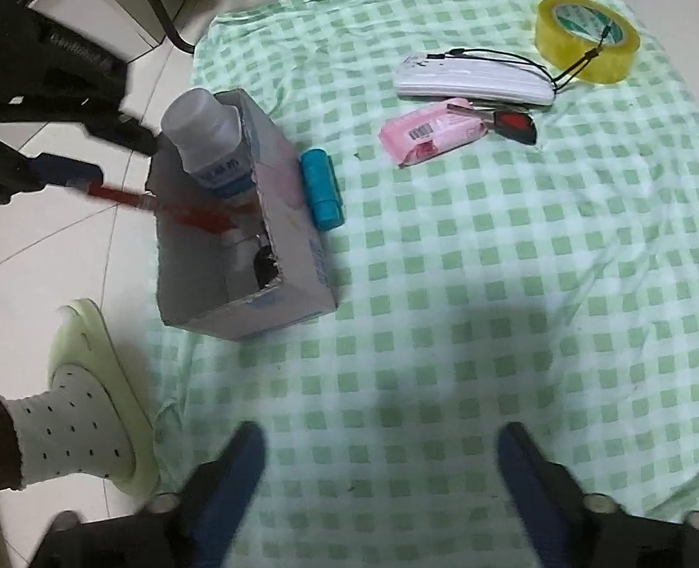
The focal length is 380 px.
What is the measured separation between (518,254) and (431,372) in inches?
4.59

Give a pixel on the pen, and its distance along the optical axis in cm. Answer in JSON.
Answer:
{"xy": [155, 205], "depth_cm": 26.7}

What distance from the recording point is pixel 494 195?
0.295m

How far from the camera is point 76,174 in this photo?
0.643 feet

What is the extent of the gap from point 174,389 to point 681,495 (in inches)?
19.03

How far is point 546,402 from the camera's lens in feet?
0.809

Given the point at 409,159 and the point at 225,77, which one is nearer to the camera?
the point at 409,159

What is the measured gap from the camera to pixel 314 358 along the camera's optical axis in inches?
12.05

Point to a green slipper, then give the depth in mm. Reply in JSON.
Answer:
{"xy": [85, 340], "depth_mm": 364}

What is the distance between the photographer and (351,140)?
13.66 inches

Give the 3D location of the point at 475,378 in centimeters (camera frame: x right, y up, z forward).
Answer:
(9.4, -7.0, 26.7)

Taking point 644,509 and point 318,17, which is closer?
point 644,509

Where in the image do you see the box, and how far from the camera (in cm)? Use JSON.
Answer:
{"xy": [242, 240], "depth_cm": 35.0}

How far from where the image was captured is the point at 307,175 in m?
0.326

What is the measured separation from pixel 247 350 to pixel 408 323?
0.143m

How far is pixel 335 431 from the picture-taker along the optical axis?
0.287m

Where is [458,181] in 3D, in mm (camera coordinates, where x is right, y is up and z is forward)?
(91, 89, 307)

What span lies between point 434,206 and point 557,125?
0.149 metres

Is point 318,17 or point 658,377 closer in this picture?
point 658,377

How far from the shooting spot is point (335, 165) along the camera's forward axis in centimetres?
34.6

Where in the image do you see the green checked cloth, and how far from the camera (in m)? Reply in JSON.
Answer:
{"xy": [510, 287], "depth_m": 0.274}

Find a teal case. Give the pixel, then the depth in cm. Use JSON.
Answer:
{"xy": [321, 187], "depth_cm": 32.1}
